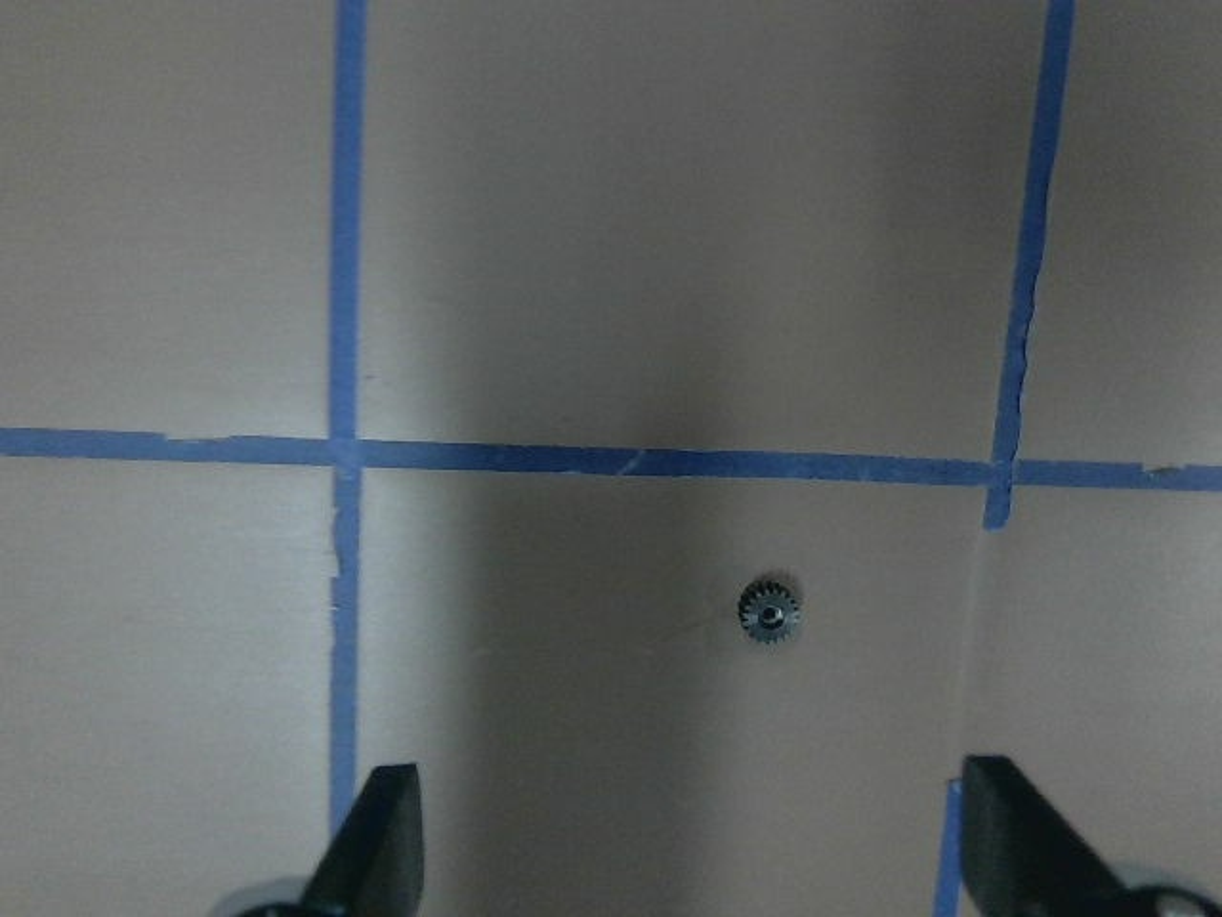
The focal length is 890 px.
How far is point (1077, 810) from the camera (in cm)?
35.8
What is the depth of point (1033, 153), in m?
0.31
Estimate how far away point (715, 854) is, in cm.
35.3
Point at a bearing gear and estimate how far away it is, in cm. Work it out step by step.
Location: (770, 612)
Opposite edges: (770, 579), (770, 642)
Apparent size = 642 - 579 = 63 px
True size ≈ 2.5 cm
Depth = focal length * true size / apparent size = 890 * 2.5 / 63 = 35.3 cm
